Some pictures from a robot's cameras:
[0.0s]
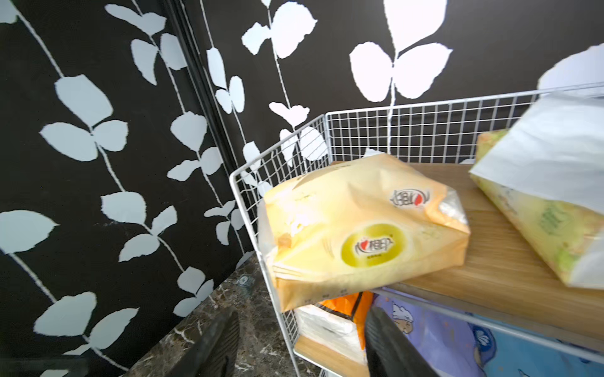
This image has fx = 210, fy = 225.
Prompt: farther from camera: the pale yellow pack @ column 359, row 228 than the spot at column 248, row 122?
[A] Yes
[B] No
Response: [B]

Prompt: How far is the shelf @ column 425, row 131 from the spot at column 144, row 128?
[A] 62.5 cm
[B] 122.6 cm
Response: [A]

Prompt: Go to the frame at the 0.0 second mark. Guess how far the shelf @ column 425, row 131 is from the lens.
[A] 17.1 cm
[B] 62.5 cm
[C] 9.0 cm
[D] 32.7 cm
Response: [D]

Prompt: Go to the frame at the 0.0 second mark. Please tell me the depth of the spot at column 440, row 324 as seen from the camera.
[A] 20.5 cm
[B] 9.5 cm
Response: [A]

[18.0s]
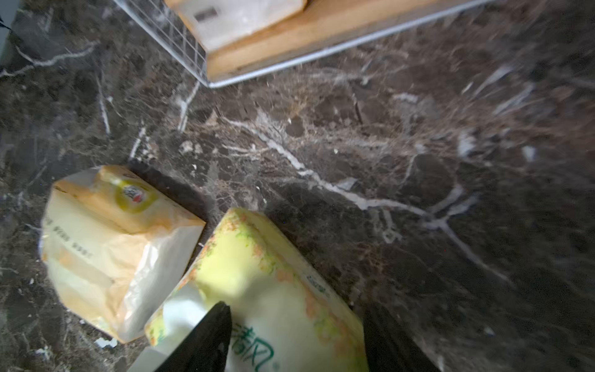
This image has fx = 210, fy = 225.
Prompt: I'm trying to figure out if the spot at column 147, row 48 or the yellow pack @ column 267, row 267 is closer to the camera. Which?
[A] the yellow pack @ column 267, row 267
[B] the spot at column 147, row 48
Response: [A]

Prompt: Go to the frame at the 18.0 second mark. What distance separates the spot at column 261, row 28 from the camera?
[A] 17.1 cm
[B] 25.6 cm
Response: [A]

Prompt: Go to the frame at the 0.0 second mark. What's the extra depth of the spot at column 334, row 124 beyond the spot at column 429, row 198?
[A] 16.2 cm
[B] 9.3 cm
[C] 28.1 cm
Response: [C]

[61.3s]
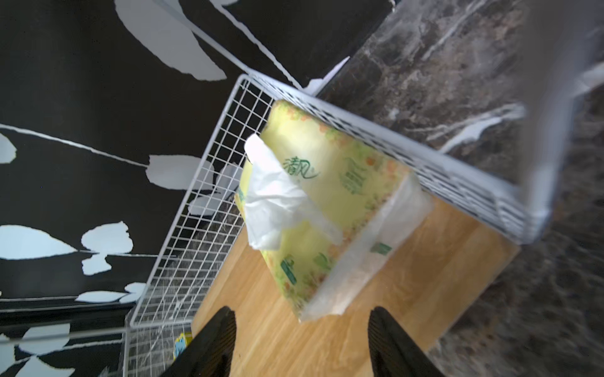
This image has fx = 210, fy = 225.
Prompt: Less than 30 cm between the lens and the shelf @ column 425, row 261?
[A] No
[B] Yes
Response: [B]

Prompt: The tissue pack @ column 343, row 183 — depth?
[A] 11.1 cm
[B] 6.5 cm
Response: [A]

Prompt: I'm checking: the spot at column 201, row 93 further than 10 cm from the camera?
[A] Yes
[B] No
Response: [A]

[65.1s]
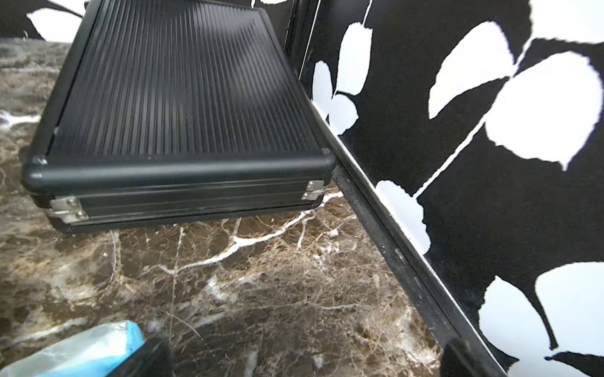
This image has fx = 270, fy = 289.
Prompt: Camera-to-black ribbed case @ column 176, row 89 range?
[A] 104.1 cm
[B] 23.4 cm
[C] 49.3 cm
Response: [B]

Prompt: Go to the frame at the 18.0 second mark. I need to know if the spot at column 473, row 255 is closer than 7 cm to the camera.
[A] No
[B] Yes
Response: [A]

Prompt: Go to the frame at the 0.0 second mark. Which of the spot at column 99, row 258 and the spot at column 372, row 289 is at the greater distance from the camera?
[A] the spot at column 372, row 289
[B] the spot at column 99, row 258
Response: [B]

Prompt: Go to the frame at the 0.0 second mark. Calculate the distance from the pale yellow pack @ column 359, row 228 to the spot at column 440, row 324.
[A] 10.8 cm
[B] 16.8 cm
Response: [B]

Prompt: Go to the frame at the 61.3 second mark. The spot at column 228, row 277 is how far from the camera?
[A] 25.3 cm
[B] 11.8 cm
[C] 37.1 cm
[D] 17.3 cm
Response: [A]

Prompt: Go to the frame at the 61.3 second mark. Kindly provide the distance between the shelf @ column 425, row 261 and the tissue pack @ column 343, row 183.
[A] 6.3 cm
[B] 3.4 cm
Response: [A]

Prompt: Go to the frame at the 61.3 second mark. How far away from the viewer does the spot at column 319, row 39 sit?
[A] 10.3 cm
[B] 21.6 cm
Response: [B]

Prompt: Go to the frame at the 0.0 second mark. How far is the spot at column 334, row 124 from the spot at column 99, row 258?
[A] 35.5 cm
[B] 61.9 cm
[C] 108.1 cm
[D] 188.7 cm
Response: [B]

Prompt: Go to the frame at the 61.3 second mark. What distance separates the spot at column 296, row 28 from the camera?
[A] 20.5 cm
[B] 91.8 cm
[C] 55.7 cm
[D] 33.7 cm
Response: [A]

